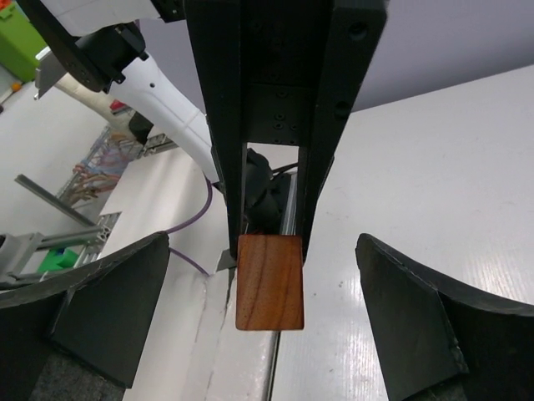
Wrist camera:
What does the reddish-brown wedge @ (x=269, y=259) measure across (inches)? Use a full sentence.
To fit around the reddish-brown wedge @ (x=269, y=259), the fingers should spread 1.1 in.
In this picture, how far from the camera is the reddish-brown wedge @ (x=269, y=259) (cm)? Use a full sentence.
The reddish-brown wedge @ (x=269, y=259) appears at a camera distance of 14.6 cm.
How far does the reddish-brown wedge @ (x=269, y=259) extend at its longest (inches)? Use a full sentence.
The longest visible dimension of the reddish-brown wedge @ (x=269, y=259) is 1.6 in.
